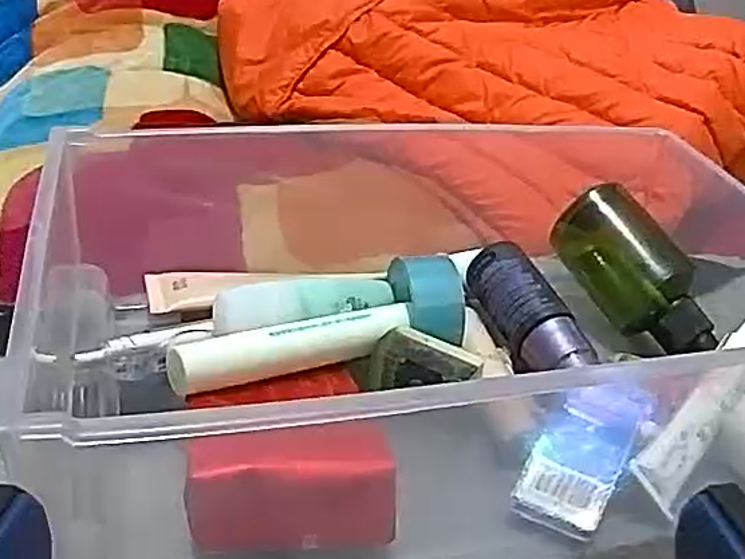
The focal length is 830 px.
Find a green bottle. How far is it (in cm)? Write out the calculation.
Position in the image: (631, 254)
Edges: (600, 313), (677, 246)
Apparent span = sqrt((677 - 600)^2 + (313 - 246)^2) = 102 px
Actual span: about 4.1 cm
Distance from the camera = focal length * actual span / apparent span = 830 * 4.1 / 102 = 33.4 cm
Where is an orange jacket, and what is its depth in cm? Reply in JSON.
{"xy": [497, 46], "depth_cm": 63.2}
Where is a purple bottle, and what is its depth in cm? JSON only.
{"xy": [531, 307], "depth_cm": 29.0}
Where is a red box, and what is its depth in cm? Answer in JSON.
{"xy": [292, 491], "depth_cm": 17.7}
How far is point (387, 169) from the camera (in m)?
0.318
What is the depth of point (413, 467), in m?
0.183
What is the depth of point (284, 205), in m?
0.314
